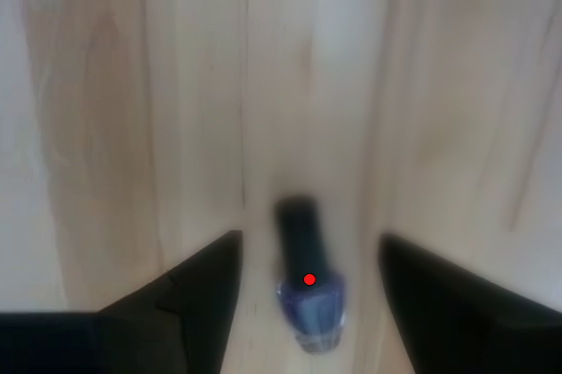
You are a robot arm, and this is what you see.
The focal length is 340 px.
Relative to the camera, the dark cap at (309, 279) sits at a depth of 123 mm.
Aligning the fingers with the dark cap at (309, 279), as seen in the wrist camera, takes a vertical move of 19 mm down.
